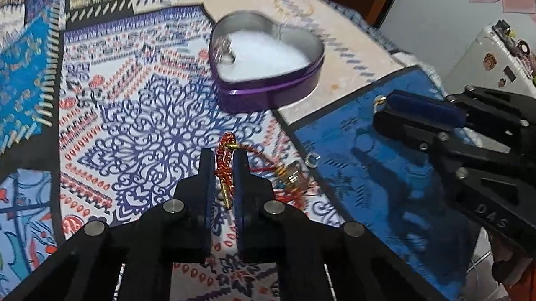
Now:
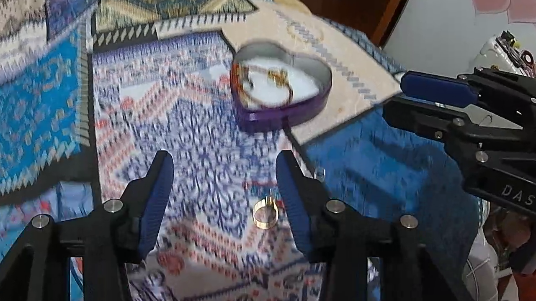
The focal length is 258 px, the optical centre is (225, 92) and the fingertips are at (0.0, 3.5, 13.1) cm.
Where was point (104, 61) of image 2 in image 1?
[75, 38]
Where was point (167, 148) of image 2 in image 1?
[137, 130]
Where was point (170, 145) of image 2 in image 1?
[140, 126]
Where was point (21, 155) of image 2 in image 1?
out of view
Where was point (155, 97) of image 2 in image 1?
[127, 74]
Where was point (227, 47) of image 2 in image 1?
[208, 22]
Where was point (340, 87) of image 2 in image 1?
[333, 63]
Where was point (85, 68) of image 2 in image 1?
[56, 46]
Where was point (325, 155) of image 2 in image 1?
[319, 136]
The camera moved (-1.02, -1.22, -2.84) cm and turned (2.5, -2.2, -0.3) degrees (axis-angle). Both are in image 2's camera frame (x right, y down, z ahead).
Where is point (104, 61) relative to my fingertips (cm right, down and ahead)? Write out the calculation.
Same point in image 1: (75, 38)
Lens distortion: too large to triangulate
Estimated depth ≈ 28.1 cm
Right of the camera ≈ -14.4 cm
Down from the camera ≈ -3.6 cm
Offset = (right, down, depth) − fingertips = (-14.4, -3.6, 28.1) − (0.0, 3.5, 13.1) = (-14.4, -7.1, 15.0) cm
Would the fingertips close on that exact spot? no
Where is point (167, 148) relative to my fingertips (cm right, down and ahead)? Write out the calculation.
Same point in image 1: (137, 130)
Lens distortion: too large to triangulate
Estimated depth ≈ 21.6 cm
Right of the camera ≈ -5.0 cm
Down from the camera ≈ 4.9 cm
Offset = (right, down, depth) − fingertips = (-5.0, 4.9, 21.6) − (0.0, 3.5, 13.1) = (-5.0, 1.4, 8.5) cm
Would the fingertips close on that exact spot? no
